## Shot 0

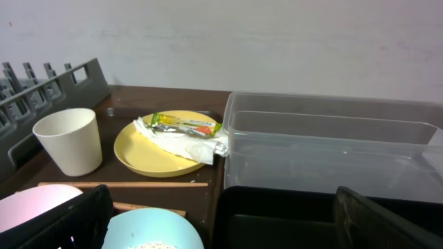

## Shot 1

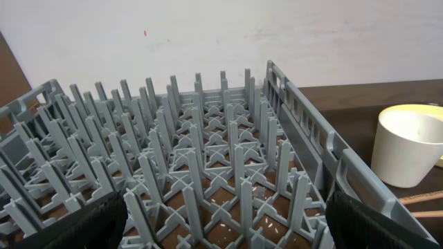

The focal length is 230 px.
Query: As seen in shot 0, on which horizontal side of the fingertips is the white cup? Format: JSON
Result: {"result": "left"}
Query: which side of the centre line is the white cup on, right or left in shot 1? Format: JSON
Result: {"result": "right"}
